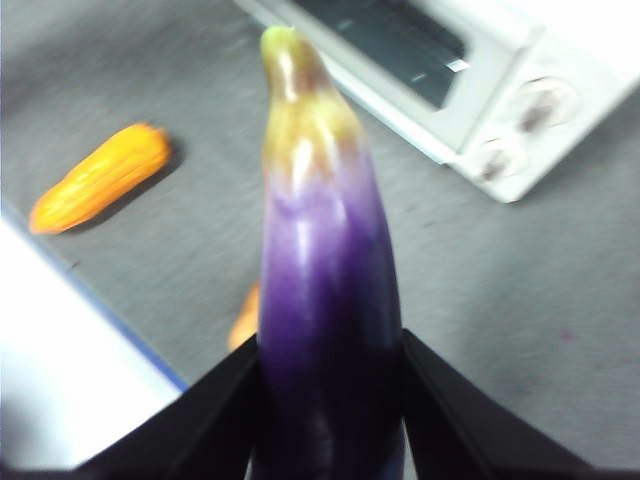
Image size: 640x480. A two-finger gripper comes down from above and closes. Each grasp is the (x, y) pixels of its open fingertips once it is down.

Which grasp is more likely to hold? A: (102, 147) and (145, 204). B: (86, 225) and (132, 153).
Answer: A

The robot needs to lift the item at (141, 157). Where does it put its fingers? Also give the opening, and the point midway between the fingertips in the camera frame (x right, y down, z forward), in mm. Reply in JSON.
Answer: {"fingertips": [[61, 177], [105, 236]], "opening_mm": 78, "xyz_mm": [-228, -30, 421]}

